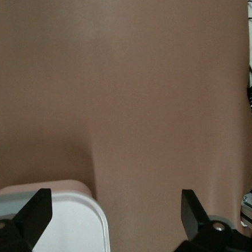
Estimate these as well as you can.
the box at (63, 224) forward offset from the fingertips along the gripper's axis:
13.3 centimeters
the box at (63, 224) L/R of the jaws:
left
